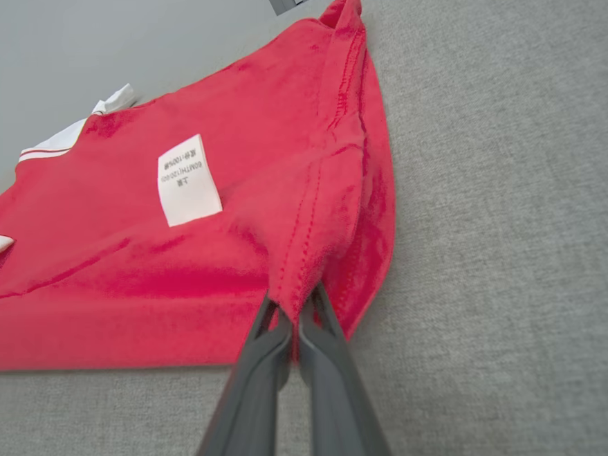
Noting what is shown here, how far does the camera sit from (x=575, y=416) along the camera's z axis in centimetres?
8.8

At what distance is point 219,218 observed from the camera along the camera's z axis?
0.471 ft

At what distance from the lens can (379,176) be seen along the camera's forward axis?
0.471 feet

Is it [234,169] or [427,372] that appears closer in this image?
[427,372]

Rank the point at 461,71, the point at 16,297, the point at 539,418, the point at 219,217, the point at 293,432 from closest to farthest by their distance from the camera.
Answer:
the point at 539,418, the point at 293,432, the point at 219,217, the point at 461,71, the point at 16,297

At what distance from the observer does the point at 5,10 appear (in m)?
0.541

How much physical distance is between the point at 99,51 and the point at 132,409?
689 millimetres

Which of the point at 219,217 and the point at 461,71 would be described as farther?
the point at 461,71

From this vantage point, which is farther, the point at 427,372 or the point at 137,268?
the point at 137,268

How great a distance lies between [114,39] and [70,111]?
223 millimetres

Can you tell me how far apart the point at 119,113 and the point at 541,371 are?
0.327m

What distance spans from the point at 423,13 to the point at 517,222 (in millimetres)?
159

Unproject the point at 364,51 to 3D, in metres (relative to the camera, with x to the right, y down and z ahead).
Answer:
(0.035, -0.102, 0.199)

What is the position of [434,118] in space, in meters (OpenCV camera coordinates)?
(0.059, -0.049, 0.157)

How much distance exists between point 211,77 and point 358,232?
198 mm

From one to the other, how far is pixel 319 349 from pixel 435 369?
5.3 centimetres

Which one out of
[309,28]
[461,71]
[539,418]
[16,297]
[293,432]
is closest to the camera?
[539,418]

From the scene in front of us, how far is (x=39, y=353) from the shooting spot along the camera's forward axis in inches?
6.44

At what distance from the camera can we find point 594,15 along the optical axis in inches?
6.08

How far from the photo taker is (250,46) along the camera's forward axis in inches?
11.28

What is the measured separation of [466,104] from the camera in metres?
0.155

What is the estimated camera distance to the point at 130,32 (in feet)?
1.913

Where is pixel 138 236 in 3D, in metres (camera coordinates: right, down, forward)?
(-0.082, 0.005, 0.166)
